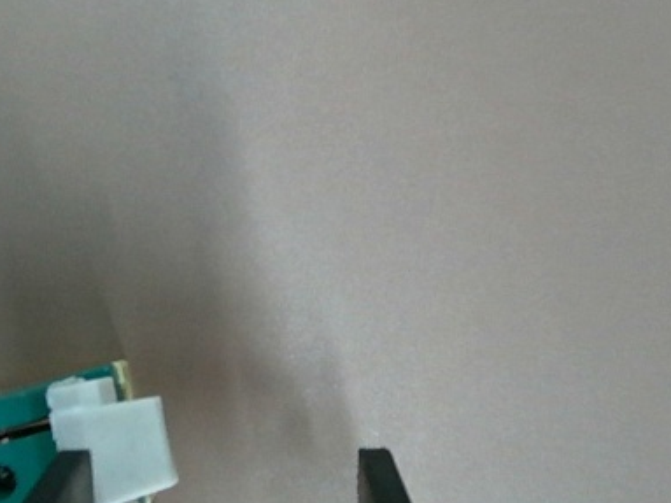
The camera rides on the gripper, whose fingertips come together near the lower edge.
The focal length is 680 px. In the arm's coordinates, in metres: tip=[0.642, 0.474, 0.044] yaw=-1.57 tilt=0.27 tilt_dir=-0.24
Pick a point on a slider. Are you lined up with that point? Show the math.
Slider: pixel (121, 446)
Where the gripper would land: (219, 457)
Error right in the picture ≈ -0.024 m
Error up in the picture ≈ 0.012 m
Picture right, in the arm's axes = (cos(yaw), sin(yaw)) = (cos(-1.57), sin(-1.57)) = (0.001, -1.000)
Picture up, in the arm's axes = (-sin(yaw), cos(yaw)) = (1.000, 0.001)
Move = error right × picture right + error up × picture up = -0.024 × (0.001, -1.000) + 0.012 × (1.000, 0.001) = (0.012, 0.024) m
Goal = tip + move = (0.642, 0.474) + (0.012, 0.024) = (0.654, 0.498) m
Length of the move = √(0.012² + 0.024²) = 0.027 m
Lined up (within 0.02 m)? 0.027 ≥ 0.02, so no
